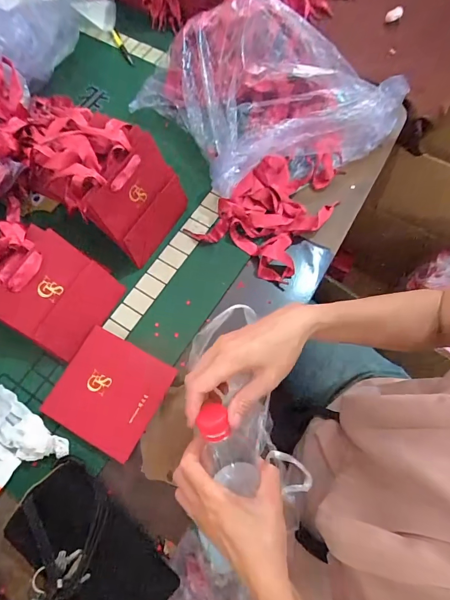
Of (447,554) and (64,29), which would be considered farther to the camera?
(64,29)

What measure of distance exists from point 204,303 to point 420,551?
0.367 meters

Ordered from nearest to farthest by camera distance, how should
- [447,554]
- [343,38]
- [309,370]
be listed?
[447,554], [309,370], [343,38]

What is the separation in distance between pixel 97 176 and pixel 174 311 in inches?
8.28

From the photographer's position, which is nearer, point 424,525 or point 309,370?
point 424,525

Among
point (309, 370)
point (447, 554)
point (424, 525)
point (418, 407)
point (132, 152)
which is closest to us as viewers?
point (447, 554)

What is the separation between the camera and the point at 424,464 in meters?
0.286

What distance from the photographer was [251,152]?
53.6 cm

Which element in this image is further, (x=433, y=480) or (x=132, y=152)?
(x=132, y=152)

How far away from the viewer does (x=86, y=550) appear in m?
0.367

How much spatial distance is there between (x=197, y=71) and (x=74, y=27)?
305 millimetres

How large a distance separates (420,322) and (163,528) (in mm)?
387

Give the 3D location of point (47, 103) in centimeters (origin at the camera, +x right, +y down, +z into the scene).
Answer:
(-33.7, -36.6, 64.7)

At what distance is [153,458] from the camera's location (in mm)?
435

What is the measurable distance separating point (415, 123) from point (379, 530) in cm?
73.0

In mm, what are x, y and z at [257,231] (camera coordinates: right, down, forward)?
(47, -104, 568)

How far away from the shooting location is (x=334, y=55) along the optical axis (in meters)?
0.582

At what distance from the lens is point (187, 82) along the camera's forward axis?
0.603 metres

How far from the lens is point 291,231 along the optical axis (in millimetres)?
567

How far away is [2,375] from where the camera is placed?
0.455m

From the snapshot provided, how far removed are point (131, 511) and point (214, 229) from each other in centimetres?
41.8

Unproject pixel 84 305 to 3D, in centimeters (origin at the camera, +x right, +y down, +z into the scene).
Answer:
(-20.7, 0.9, 48.9)

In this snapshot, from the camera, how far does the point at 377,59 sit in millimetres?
877
